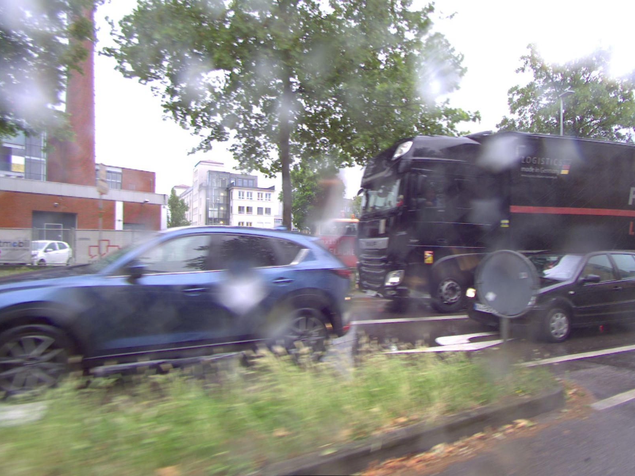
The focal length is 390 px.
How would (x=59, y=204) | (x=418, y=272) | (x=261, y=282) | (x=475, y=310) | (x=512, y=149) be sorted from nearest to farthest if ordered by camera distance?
(x=261, y=282) < (x=475, y=310) < (x=418, y=272) < (x=512, y=149) < (x=59, y=204)

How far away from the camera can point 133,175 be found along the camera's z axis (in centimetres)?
6363

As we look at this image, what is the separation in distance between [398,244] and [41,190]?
26.8m

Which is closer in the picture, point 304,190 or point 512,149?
point 512,149

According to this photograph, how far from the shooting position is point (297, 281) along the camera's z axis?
4.65 m

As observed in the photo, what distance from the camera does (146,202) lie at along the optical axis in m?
31.2

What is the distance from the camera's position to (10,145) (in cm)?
4491

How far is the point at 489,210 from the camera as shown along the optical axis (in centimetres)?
919

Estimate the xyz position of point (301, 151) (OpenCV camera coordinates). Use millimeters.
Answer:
(-672, -3378, 15932)

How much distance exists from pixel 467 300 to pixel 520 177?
393 cm

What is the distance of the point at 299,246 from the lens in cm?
479

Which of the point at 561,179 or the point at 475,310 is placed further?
the point at 561,179

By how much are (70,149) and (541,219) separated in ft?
183

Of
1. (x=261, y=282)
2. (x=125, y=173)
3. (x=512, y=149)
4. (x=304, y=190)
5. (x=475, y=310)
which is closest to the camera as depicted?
(x=261, y=282)

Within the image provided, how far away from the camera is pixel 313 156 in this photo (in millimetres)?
18258

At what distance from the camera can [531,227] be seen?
8.93m

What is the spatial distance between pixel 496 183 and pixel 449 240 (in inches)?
83.2

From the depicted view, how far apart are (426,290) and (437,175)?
3.25 metres

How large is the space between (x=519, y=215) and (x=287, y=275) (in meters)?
6.81

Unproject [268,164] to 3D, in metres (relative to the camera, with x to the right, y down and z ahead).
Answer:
(-2.07, -2.96, 16.56)

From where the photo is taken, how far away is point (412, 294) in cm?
815

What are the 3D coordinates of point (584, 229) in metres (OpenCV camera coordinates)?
(6.69, -0.19, 9.68)

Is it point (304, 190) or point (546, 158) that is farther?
point (304, 190)
